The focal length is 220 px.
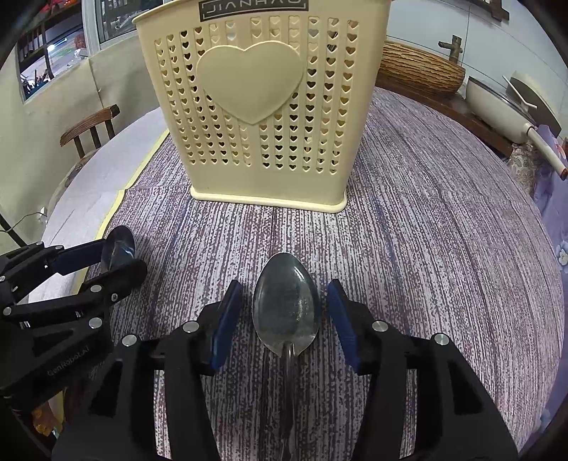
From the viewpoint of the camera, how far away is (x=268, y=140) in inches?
4.93

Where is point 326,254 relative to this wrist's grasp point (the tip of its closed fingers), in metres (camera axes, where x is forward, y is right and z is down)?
(0.014, 0.027, -0.020)

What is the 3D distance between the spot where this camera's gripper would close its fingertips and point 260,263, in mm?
24

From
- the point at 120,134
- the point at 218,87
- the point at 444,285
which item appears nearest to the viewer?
the point at 218,87

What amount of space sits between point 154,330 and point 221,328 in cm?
6.9

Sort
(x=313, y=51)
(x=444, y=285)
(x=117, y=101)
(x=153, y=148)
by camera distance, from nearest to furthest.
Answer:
1. (x=313, y=51)
2. (x=444, y=285)
3. (x=153, y=148)
4. (x=117, y=101)

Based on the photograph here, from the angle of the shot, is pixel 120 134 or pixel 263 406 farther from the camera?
pixel 120 134

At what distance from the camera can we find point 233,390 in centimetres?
9.0

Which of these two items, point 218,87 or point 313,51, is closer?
point 313,51

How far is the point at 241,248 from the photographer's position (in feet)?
0.479

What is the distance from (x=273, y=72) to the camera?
88 mm

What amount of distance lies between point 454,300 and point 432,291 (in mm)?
22

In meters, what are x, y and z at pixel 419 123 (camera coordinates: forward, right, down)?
(0.296, 0.235, -0.185)

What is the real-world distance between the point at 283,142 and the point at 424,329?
147mm

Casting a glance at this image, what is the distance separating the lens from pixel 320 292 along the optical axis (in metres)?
0.127

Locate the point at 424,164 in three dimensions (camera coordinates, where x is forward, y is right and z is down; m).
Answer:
(0.212, 0.165, -0.076)

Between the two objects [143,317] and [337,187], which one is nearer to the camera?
[143,317]

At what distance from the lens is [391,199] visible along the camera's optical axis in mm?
175

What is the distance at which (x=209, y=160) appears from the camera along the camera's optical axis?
14.6cm

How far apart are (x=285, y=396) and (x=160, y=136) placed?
1.084 ft

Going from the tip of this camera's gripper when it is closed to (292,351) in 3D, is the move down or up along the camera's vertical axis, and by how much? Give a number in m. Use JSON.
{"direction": "down", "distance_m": 0.027}

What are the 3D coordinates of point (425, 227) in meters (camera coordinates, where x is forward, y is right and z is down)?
(0.156, 0.118, -0.002)

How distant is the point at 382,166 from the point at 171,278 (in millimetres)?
216

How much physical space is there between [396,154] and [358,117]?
148 millimetres

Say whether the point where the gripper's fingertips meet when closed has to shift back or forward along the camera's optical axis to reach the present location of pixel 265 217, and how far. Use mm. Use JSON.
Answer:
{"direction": "forward", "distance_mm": 33}

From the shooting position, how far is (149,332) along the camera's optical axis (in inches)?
4.20

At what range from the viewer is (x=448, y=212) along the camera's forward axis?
16.7cm
